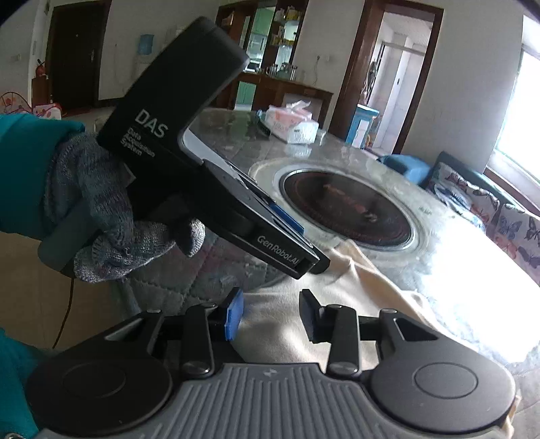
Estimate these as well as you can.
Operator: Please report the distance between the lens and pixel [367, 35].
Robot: approx. 184.4 cm
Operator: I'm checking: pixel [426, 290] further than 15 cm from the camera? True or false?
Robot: true
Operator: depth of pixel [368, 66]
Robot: approx. 211.1 cm
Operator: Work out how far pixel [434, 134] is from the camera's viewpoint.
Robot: approx. 171.1 cm
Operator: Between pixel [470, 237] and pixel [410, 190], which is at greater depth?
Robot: pixel [410, 190]
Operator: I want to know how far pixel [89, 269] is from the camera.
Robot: approx. 12.1 cm
